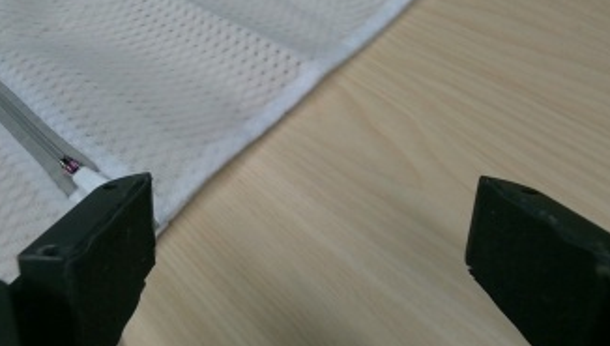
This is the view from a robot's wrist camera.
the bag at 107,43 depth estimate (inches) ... 9
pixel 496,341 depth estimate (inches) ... 6
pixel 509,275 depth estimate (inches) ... 3
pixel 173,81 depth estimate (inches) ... 8
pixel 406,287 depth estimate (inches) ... 6
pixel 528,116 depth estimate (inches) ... 8
